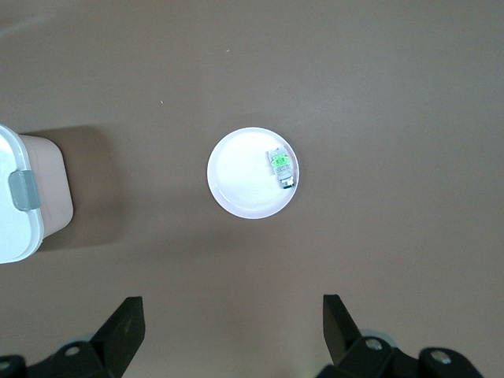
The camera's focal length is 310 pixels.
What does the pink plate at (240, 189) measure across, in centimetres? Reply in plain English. The width across the pink plate at (240, 189) works out to 18.4 centimetres.
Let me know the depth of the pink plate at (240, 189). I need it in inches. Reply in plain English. Looking through the camera, the pink plate at (240, 189) is about 24.8 inches away.
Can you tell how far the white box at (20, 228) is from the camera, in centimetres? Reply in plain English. The estimated depth of the white box at (20, 228) from the camera is 49.9 centimetres.
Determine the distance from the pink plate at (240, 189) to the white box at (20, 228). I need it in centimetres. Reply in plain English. The distance of the pink plate at (240, 189) from the white box at (20, 228) is about 38.7 centimetres.
